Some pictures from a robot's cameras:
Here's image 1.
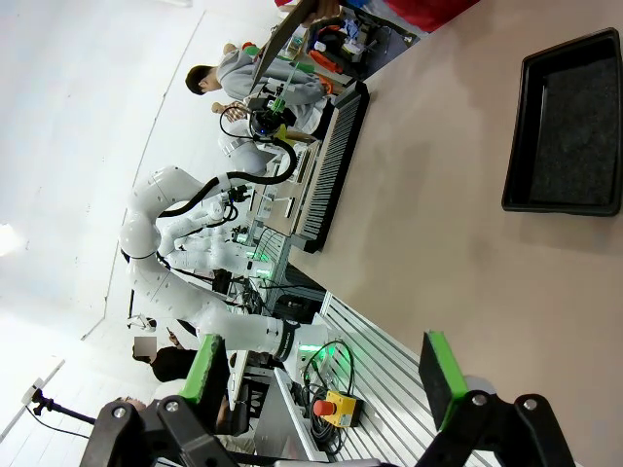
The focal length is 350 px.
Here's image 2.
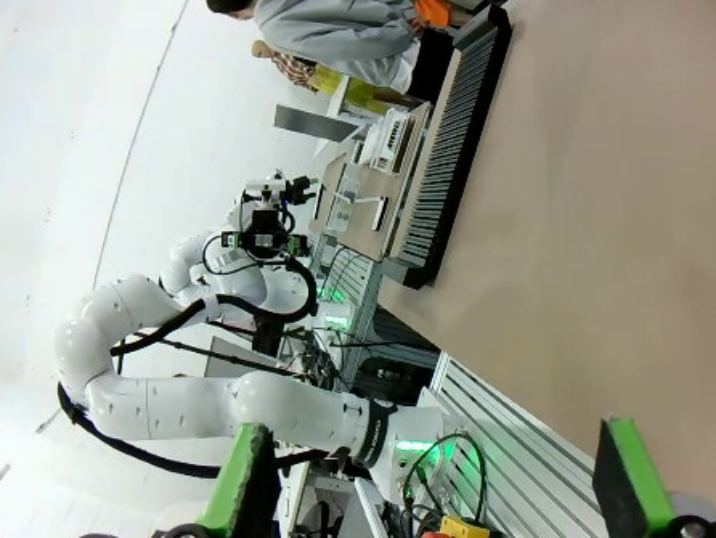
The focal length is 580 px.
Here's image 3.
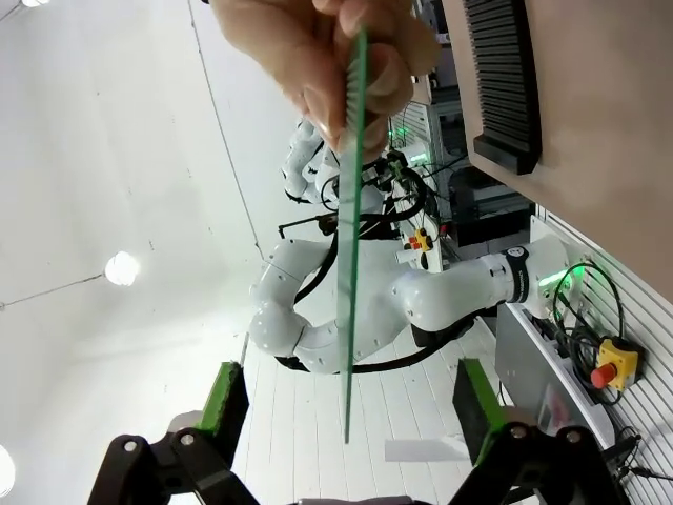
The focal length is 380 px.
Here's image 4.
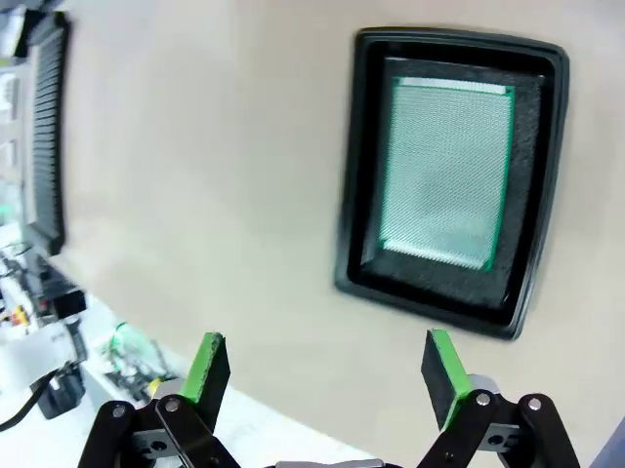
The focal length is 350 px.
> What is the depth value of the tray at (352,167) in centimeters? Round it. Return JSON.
{"value_cm": 24}
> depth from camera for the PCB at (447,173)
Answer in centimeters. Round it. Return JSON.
{"value_cm": 22}
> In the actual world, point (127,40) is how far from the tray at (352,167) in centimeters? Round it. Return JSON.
{"value_cm": 39}
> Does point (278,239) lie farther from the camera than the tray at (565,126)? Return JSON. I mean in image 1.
{"value": true}
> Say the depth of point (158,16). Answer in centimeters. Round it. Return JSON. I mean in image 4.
{"value_cm": 34}
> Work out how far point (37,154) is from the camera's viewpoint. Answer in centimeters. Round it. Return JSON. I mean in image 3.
{"value_cm": 394}
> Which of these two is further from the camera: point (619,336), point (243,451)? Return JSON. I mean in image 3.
{"value": "point (243,451)"}
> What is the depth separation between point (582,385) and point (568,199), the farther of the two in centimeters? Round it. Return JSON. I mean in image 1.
{"value_cm": 5}
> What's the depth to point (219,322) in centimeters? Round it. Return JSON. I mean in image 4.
{"value_cm": 39}
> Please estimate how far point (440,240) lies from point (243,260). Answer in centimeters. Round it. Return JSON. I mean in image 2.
{"value_cm": 42}
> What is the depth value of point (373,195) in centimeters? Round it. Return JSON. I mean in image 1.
{"value_cm": 71}
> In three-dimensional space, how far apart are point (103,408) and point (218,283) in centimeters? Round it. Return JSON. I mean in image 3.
{"value_cm": 245}
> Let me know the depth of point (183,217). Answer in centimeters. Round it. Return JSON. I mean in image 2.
{"value_cm": 490}
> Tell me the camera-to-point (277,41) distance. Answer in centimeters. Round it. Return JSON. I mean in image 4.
{"value_cm": 27}
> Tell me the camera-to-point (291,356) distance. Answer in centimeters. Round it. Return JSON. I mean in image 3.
{"value_cm": 83}
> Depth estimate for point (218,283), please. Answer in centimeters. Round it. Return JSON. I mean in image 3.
{"value_cm": 528}
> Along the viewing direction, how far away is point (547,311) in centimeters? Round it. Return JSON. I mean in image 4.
{"value_cm": 21}
